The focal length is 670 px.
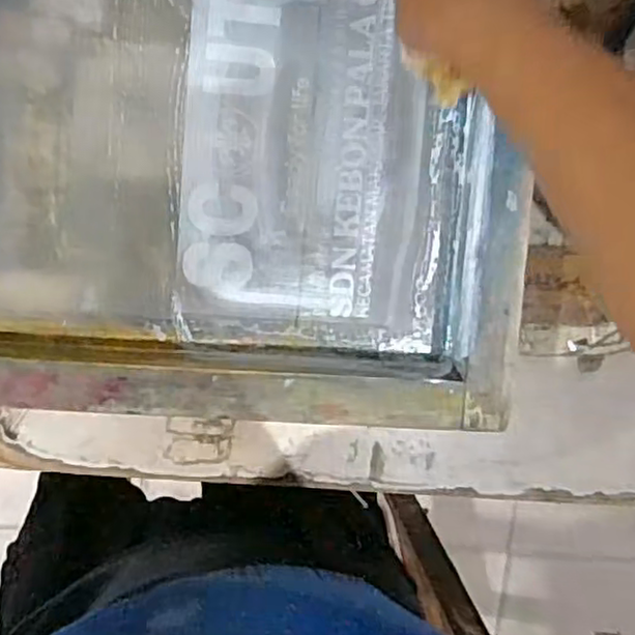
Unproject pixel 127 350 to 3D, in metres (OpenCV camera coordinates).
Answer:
(-0.153, 0.025, 0.518)

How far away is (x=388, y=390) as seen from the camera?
0.52 metres

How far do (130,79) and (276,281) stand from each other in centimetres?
19.1

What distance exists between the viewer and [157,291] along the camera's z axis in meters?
0.51

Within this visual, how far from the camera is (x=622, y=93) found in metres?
0.31

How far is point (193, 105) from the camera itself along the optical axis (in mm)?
487

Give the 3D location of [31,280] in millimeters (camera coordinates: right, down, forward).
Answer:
(-225, -30, 494)

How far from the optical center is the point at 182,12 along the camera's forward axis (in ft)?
1.55

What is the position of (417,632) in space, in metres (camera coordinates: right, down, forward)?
(0.040, 0.138, 0.326)

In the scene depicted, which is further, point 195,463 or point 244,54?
point 195,463

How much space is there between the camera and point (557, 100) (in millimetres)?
329

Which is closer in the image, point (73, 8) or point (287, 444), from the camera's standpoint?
point (73, 8)

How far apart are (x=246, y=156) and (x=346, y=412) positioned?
0.680ft

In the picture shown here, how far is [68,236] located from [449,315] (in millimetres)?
306

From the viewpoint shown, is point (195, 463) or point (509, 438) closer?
point (195, 463)

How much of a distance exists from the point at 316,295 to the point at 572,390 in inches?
9.79

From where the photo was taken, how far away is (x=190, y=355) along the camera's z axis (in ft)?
1.71

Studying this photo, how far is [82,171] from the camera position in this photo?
0.49 m

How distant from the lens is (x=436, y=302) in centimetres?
55.8

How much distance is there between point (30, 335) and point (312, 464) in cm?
25.7

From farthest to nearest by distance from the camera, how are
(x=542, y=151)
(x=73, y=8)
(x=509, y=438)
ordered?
(x=509, y=438) > (x=73, y=8) > (x=542, y=151)

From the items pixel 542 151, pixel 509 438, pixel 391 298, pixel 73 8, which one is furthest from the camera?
pixel 509 438

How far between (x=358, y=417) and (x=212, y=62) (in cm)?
28.8
